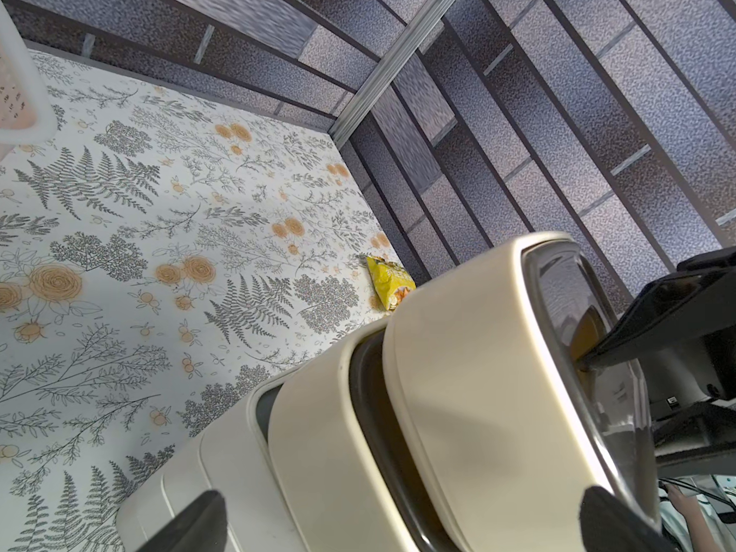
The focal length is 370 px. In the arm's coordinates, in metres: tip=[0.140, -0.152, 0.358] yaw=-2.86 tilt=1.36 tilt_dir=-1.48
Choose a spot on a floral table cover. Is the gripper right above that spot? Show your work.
Floral table cover: pixel (99, 289)
Where the gripper would land: below the picture
Gap right in the picture ≈ -0.134 m
Gap up in the picture ≈ 0.254 m
Picture right, in the arm's axes = (cos(yaw), sin(yaw)) = (cos(-2.86), sin(-2.86)) = (-0.961, -0.278)
Picture up, in the arm's axes = (-sin(yaw), cos(yaw)) = (0.278, -0.961)
Move = gap right × picture right + gap up × picture up = -0.134 × (-0.961, -0.278) + 0.254 × (0.278, -0.961) = (0.199, -0.207) m
New position = tip + move = (0.140, -0.152) + (0.199, -0.207) = (0.339, -0.359) m
Length of the move = √(0.199² + (-0.207)²) = 0.287 m
Lined up (within 0.02 m)? 0.287 ≥ 0.02, so no
